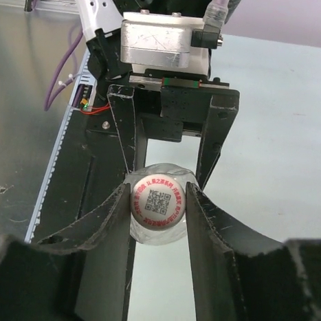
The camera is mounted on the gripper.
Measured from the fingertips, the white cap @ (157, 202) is 1.5cm away.
